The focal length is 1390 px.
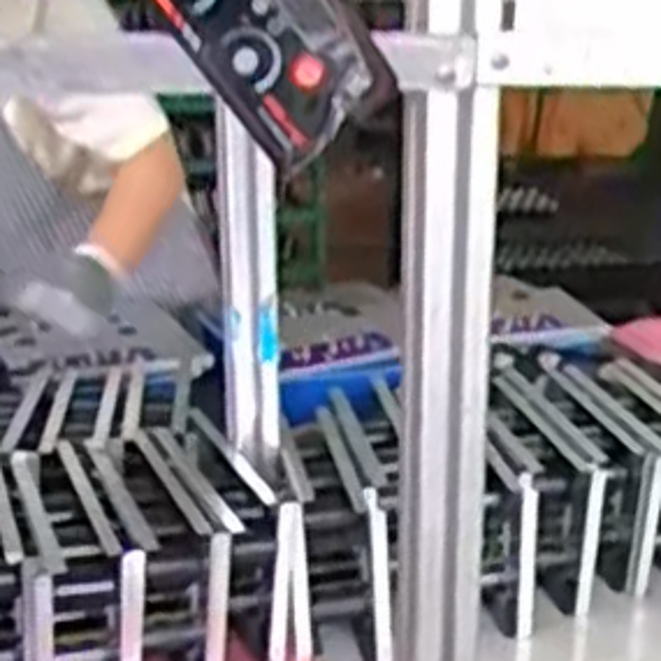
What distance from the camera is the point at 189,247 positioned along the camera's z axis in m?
1.835

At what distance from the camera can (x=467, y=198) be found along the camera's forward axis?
0.729m

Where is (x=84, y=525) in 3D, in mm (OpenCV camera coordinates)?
(-193, 154, 1108)

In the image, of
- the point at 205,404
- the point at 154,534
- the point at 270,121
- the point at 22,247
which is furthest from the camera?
the point at 22,247

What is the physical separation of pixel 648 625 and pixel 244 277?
0.495m

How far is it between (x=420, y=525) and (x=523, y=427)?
0.549 meters

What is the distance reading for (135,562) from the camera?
1043 mm

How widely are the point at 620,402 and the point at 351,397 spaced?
269 millimetres

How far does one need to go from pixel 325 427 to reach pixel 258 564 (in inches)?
7.07

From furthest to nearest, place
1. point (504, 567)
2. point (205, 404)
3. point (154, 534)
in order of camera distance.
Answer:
point (205, 404) > point (504, 567) > point (154, 534)

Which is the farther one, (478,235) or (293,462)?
(293,462)

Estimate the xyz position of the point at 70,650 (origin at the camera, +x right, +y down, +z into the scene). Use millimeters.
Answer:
(-198, 244, 1065)

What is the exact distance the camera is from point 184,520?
1109mm

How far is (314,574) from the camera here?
1.156 metres

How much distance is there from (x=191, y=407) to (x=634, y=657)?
0.480 metres

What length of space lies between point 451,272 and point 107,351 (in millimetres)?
985

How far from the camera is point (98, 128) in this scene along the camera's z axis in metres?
1.815

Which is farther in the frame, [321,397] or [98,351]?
[98,351]

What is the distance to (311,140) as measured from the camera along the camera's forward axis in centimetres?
69.0

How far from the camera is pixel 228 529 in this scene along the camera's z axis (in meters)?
1.078

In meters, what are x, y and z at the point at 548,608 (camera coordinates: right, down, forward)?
(0.195, 0.250, 1.223)

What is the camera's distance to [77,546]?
3.488 ft

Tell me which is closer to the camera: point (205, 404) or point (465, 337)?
point (465, 337)
